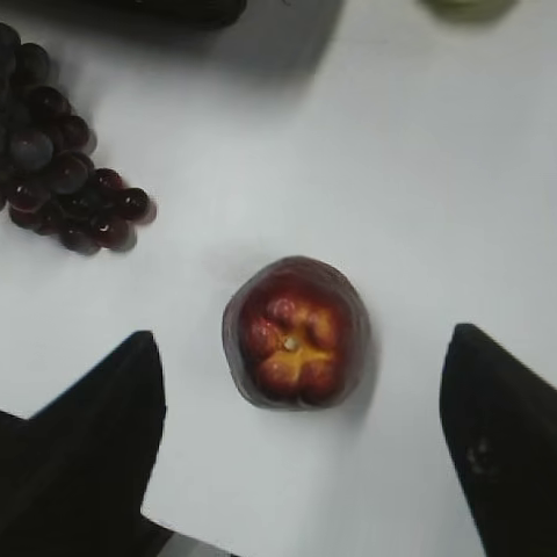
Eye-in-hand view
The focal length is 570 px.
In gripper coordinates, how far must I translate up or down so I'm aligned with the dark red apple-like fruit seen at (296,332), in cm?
The gripper should go 4 cm down.
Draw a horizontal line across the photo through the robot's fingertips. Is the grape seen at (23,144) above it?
Yes.
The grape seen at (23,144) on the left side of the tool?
yes
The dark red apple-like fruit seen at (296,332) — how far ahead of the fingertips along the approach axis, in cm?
Roughly 9 cm ahead of the tips.
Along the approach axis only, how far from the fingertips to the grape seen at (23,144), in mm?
About 147 mm.
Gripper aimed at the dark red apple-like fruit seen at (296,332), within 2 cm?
no
